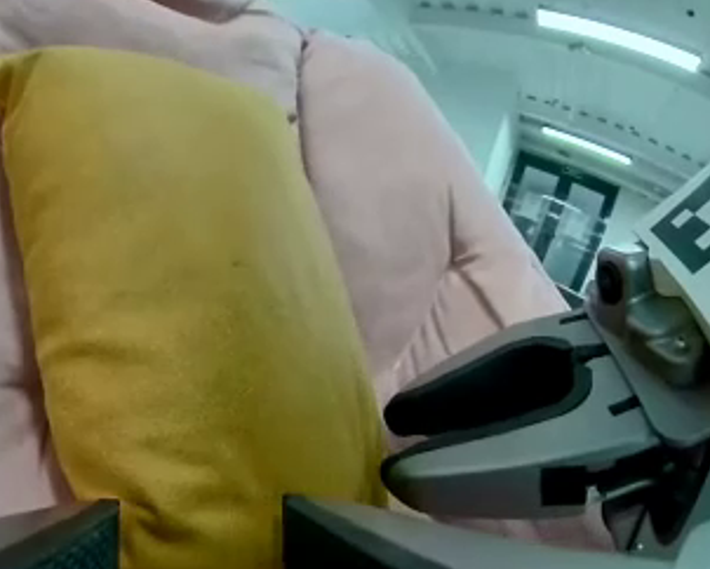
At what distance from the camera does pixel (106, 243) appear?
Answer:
Pixel (106, 243) sits 3.8 inches from the camera.
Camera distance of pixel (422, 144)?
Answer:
Pixel (422, 144) appears at a camera distance of 14.3 inches.
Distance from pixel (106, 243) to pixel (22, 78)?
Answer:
The straight-line distance between pixel (22, 78) and pixel (106, 243) is 4.0 inches.
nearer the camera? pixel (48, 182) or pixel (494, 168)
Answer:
Between pixel (48, 182) and pixel (494, 168), the one that comes first in depth is pixel (48, 182).
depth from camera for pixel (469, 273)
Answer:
Along the camera's viewing axis, pixel (469, 273) is 13.1 inches out.
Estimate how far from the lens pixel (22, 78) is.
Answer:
Seen from the camera, pixel (22, 78) lies at a depth of 4.0 inches.
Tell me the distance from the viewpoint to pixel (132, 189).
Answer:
From the viewpoint of this photo, pixel (132, 189) is 4.1 inches away.
